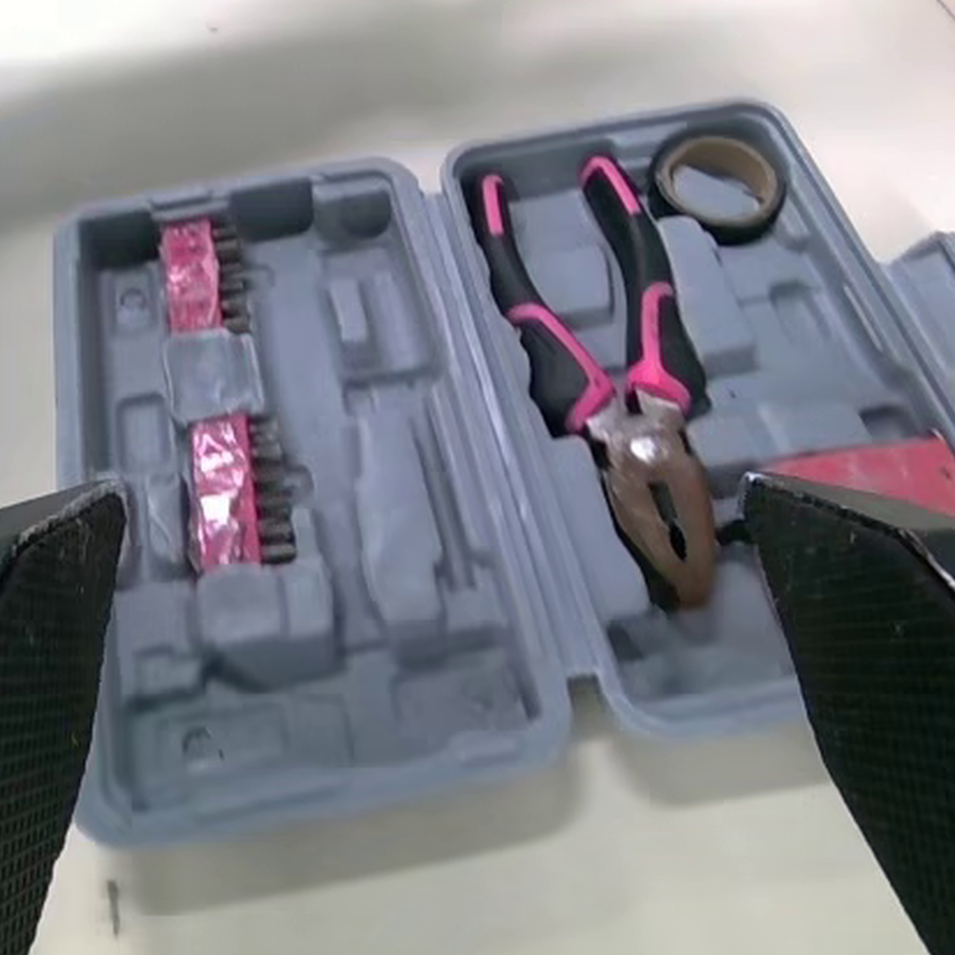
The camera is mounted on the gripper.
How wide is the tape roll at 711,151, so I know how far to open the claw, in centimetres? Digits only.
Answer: 4.4
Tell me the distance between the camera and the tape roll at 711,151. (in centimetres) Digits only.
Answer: 30.4
